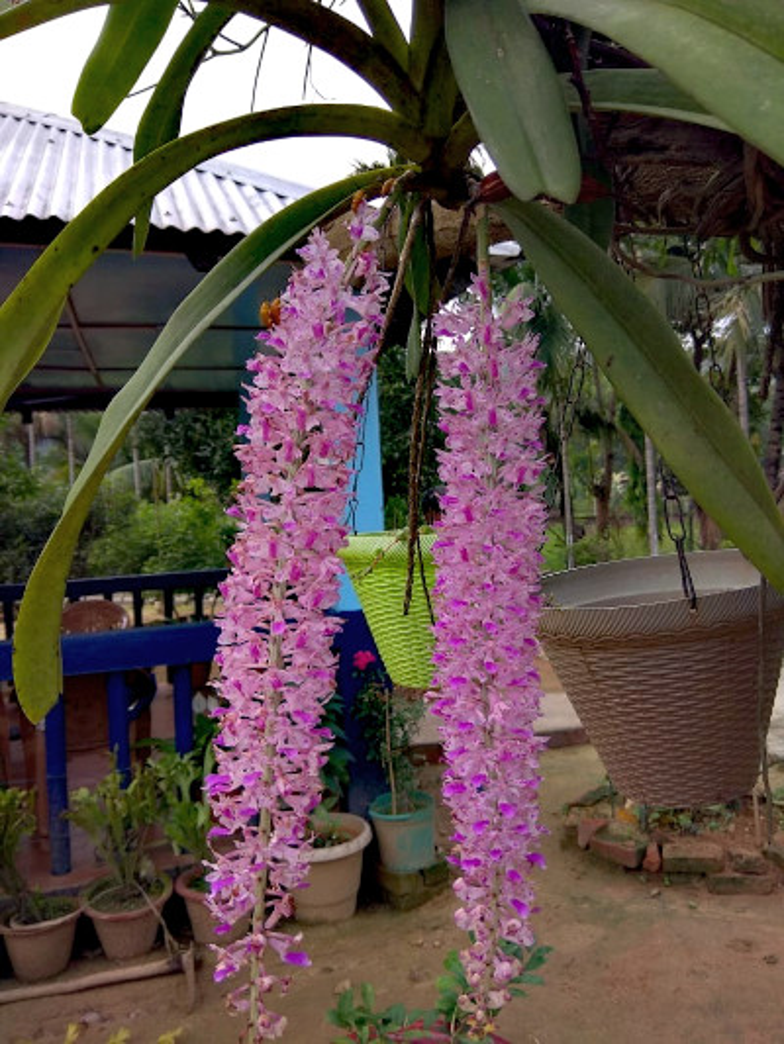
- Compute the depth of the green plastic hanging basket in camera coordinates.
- 127 centimeters.
